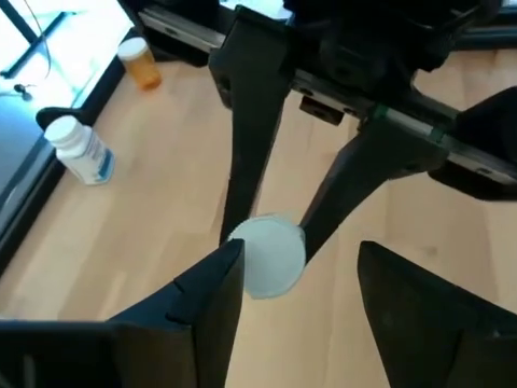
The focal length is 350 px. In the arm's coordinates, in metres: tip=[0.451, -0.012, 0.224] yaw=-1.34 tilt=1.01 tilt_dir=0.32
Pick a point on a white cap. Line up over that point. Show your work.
White cap: pixel (271, 236)
Spot straight below the gripper: (305, 267)
Error right in the picture ≈ -0.010 m
Error up in the picture ≈ 0.009 m
Picture right, in the arm's axes = (cos(yaw), sin(yaw)) = (cos(-1.34), sin(-1.34)) = (0.229, -0.973)
Picture up, in the arm's axes = (-sin(yaw), cos(yaw)) = (0.973, 0.229)
Move = error right × picture right + error up × picture up = -0.010 × (0.229, -0.973) + 0.009 × (0.973, 0.229) = (0.006, 0.012) m
Target = tip + move = (0.451, -0.012) + (0.006, 0.012) = (0.457, 0.000) m
Distance to move = √(0.006² + 0.012²) = 0.013 m
Lined up to begin with (within 0.02 m)? 0.013 < 0.02, so yes
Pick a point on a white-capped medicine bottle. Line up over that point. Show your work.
White-capped medicine bottle: pixel (85, 155)
Spot straight below the gripper: (305, 267)
Error right in the picture ≈ -0.266 m
Error up in the picture ≈ 0.248 m
Picture right, in the arm's axes = (cos(yaw), sin(yaw)) = (cos(-1.34), sin(-1.34)) = (0.229, -0.973)
Picture up, in the arm's axes = (-sin(yaw), cos(yaw)) = (0.973, 0.229)
Move = error right × picture right + error up × picture up = -0.266 × (0.229, -0.973) + 0.248 × (0.973, 0.229) = (0.180, 0.316) m
Target = tip + move = (0.451, -0.012) + (0.180, 0.316) = (0.631, 0.304) m
Distance to move = √(0.180² + 0.316²) = 0.364 m
Lined up to begin with (within 0.02 m)? 0.364 ≥ 0.02, so no
